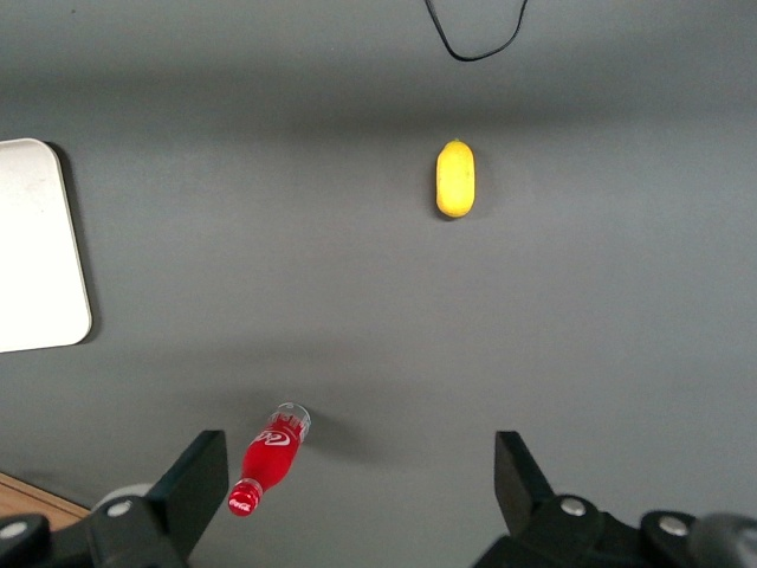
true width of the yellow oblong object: 4.1 centimetres
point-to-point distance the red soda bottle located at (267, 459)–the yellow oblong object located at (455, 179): 35.5 centimetres
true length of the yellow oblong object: 8.7 centimetres
